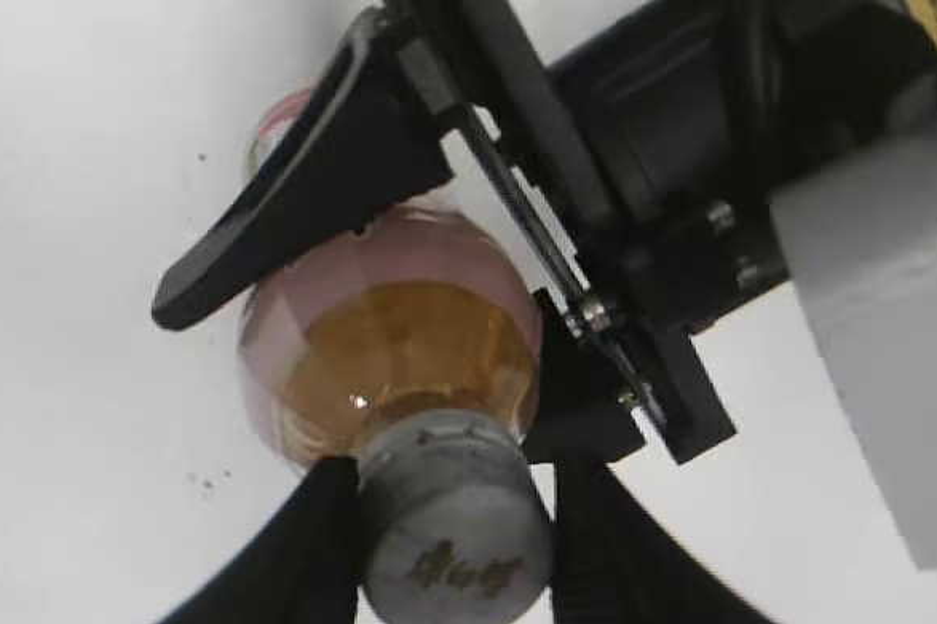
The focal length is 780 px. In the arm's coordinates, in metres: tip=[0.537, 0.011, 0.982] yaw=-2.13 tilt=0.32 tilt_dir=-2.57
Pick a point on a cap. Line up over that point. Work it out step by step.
Cap: at (455, 546)
Going straight down, the gripper lands at: (459, 517)
Offset right in the picture ≈ -0.004 m
Offset up in the picture ≈ 0.006 m (measured in the arm's xy plane; from this camera angle, the point appears below the landing spot)
Picture right, in the arm's axes = (cos(yaw), sin(yaw)) = (cos(-2.13), sin(-2.13)) = (-0.531, -0.848)
Picture up, in the arm's axes = (-sin(yaw), cos(yaw)) = (0.848, -0.531)
Move = offset right × picture right + offset up × picture up = -0.004 × (-0.531, -0.848) + 0.006 × (0.848, -0.531) = (0.007, 0.000) m
Goal = tip + move = (0.537, 0.011) + (0.007, 0.000) = (0.544, 0.011) m
Length of the move = √(0.007² + 0.000²) = 0.007 m
Lined up to begin with (within 0.02 m)? 0.007 < 0.02, so yes
